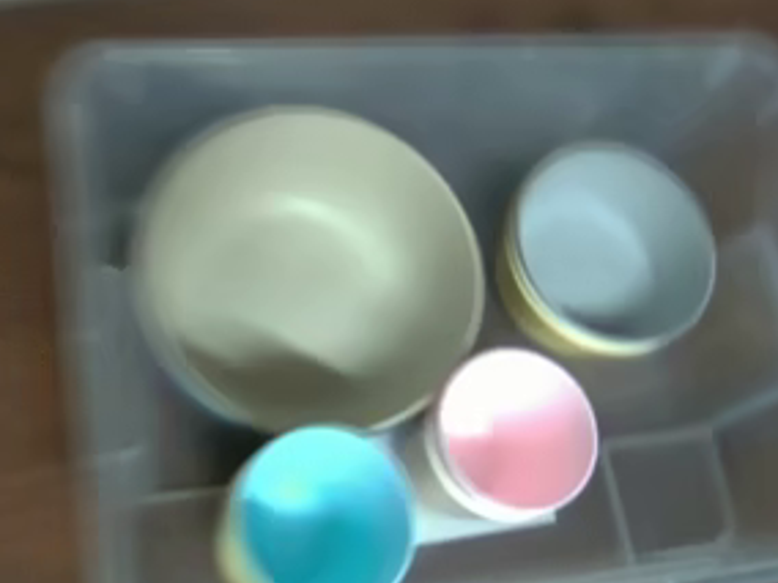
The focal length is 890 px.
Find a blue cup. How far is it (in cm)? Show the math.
Position in the image: (319, 507)
Edges: (223, 526), (415, 526)
Size in pixels = 415 - 223 = 192 px
Real size ~ 8.1 cm
Distance = focal length * real size / size in pixels = 890 * 8.1 / 192 = 37.5 cm
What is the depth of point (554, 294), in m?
0.550
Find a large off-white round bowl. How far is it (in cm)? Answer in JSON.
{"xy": [308, 255], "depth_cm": 50.7}
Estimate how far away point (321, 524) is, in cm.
38.3
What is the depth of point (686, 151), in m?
0.534
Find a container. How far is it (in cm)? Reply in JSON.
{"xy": [771, 483], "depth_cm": 55.9}
